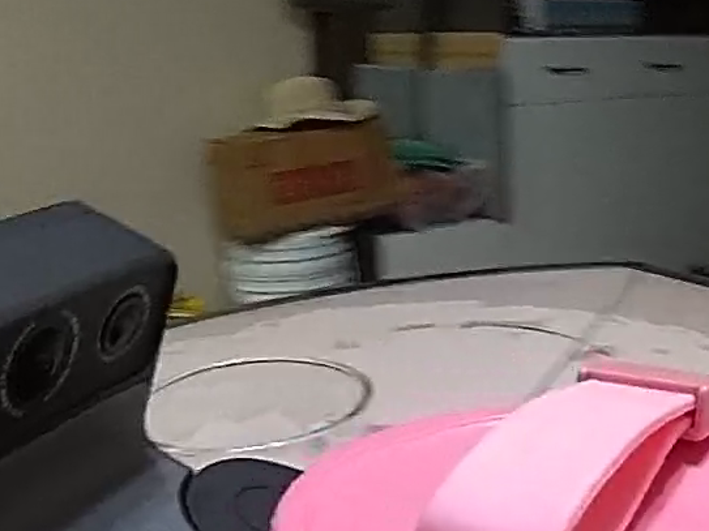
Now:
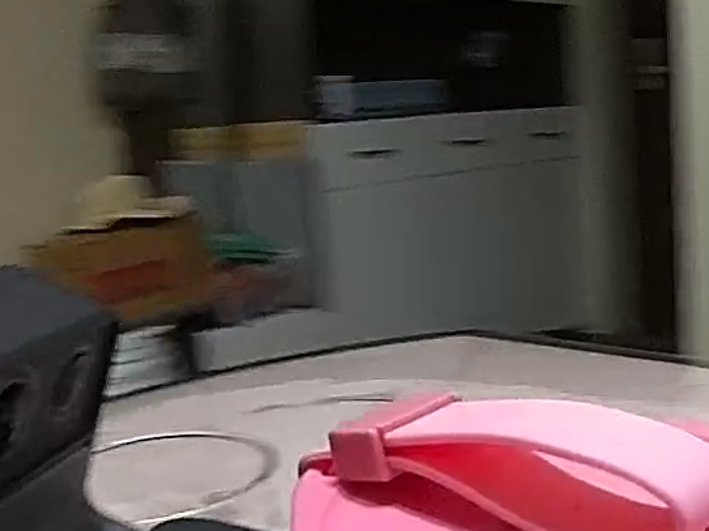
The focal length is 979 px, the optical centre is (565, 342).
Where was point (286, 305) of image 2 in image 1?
[468, 215]
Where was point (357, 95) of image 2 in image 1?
[551, 11]
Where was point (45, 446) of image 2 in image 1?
[90, 385]
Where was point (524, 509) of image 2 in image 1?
moved
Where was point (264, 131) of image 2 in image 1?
[455, 40]
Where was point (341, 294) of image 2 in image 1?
[522, 208]
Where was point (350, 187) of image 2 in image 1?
[540, 102]
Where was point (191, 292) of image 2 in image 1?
[374, 195]
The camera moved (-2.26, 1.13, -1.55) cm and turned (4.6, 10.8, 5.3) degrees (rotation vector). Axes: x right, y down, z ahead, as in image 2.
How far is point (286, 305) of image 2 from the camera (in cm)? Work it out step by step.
Same point in image 1: (468, 215)
Lens distortion: too large to triangulate
Estimated depth: about 245.0 cm
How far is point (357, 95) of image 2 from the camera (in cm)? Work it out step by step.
Same point in image 1: (551, 11)
Lens distortion: too large to triangulate
Estimated depth: about 268.6 cm
